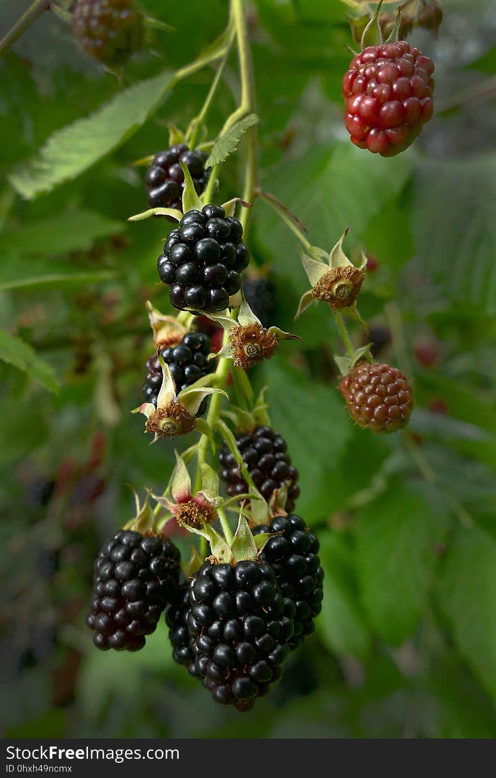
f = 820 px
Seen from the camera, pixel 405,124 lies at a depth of 0.147 m.
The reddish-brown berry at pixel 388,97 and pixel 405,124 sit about 0.006 m from each other.
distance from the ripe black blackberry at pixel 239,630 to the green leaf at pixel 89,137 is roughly 0.118 m
